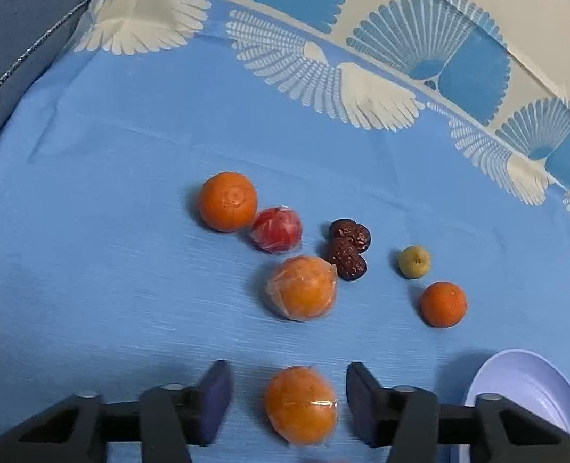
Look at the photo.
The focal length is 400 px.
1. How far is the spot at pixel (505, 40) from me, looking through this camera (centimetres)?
47.7
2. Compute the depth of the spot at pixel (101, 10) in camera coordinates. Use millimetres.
370
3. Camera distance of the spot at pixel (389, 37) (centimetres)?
47.3
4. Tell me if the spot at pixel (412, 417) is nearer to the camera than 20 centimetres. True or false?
True.
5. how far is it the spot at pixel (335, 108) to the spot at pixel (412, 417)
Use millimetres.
384
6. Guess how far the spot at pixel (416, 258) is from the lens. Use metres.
0.302
